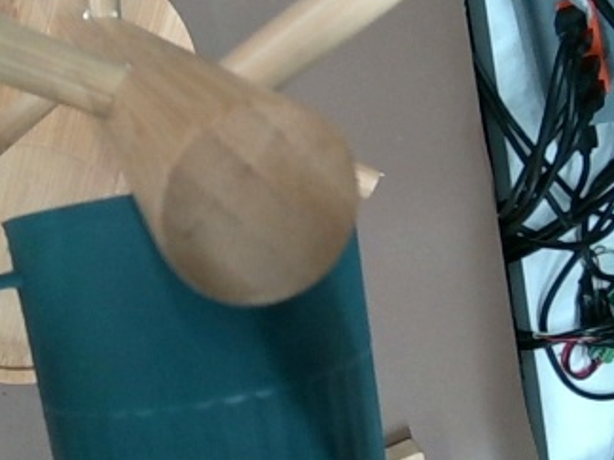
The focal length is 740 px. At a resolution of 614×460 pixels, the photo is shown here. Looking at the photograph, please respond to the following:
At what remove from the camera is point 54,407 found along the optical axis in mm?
146

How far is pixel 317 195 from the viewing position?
0.083 meters

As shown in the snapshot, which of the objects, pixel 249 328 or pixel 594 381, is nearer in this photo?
pixel 249 328

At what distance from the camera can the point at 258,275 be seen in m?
0.084

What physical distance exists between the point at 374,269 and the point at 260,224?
1.206 feet

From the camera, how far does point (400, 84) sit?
41.1 cm

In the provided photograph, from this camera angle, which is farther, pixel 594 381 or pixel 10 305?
pixel 594 381

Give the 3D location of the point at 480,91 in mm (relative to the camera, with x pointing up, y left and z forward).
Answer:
(80, -100, 438)

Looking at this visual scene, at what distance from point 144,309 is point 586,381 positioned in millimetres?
494

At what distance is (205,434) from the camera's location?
0.438ft

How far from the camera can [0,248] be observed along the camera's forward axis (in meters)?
0.352

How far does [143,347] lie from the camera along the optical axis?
13.2 cm

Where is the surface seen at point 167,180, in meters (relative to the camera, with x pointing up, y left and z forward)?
(0.005, 0.015, 0.077)

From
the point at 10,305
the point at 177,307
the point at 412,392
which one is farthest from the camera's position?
the point at 412,392

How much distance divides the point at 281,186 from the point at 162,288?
0.182 feet

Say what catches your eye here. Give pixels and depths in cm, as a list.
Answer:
- cup [198,434]: 13.4 cm

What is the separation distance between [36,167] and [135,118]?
0.270m

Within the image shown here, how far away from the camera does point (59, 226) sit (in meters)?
0.135
